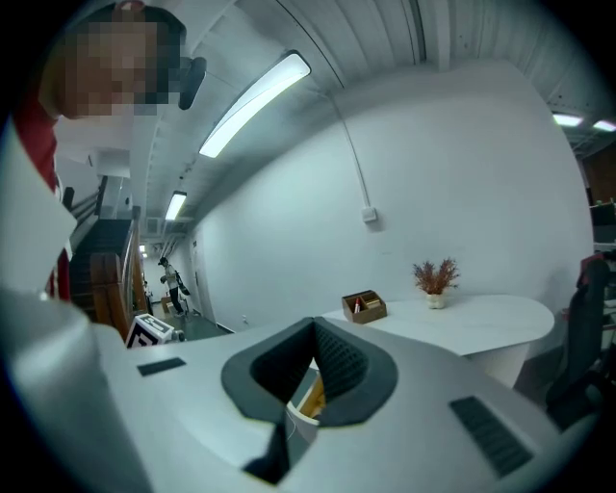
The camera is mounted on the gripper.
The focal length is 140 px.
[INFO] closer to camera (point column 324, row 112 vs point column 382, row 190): Point column 382, row 190
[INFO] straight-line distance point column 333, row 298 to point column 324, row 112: 1665 millimeters
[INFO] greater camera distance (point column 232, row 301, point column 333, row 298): Point column 232, row 301
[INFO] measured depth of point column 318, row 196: 1136 millimeters
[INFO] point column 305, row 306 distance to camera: 1216 millimeters
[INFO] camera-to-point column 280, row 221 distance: 1356 millimeters
